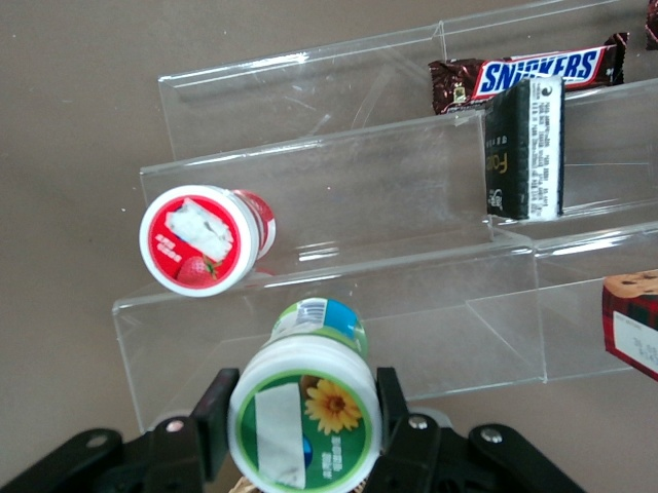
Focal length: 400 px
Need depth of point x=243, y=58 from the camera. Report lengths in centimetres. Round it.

I'd say 34 cm.

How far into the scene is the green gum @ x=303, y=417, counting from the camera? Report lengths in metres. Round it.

Close to 0.13 m.

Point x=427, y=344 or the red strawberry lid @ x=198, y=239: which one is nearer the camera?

The red strawberry lid @ x=198, y=239, by the look of it.

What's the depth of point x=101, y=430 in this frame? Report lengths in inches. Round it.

The depth is 4 in.

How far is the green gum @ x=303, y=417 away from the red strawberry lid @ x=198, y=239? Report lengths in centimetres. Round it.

Somewhere around 10 cm.

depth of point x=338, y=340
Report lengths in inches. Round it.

Approximately 6 in.

